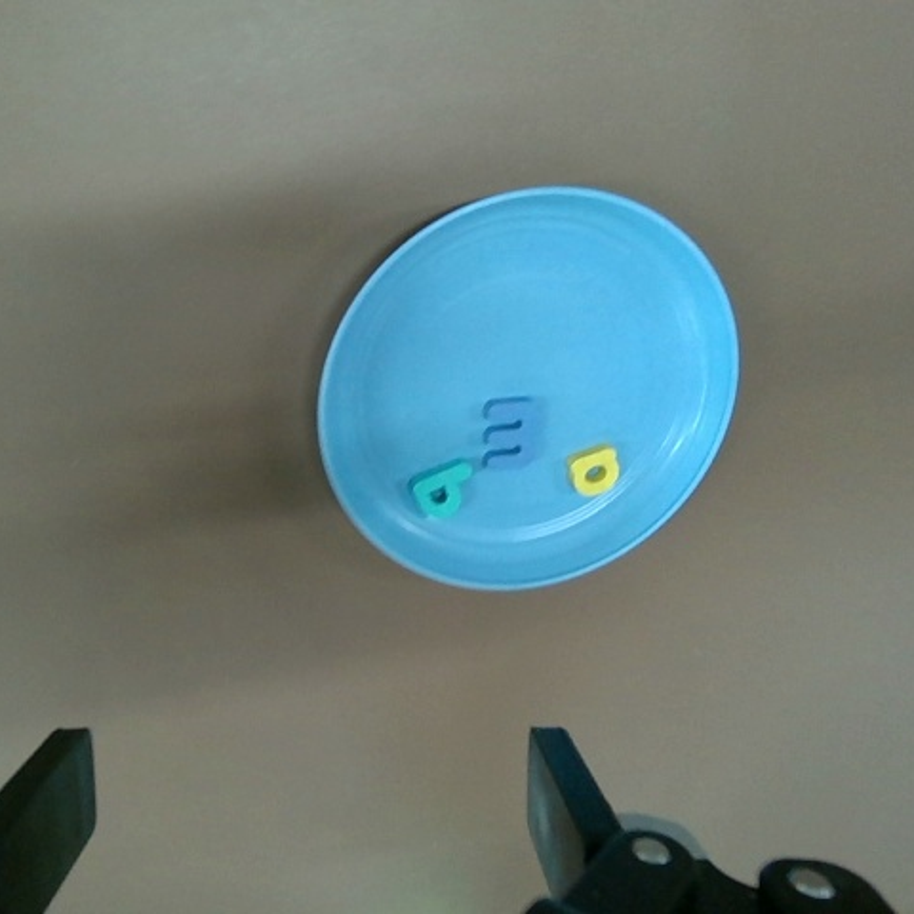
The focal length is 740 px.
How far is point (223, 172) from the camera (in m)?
0.304
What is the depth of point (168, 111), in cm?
29.2
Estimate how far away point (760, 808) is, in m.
0.524
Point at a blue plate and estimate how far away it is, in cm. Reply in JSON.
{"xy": [530, 381], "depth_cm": 35.5}
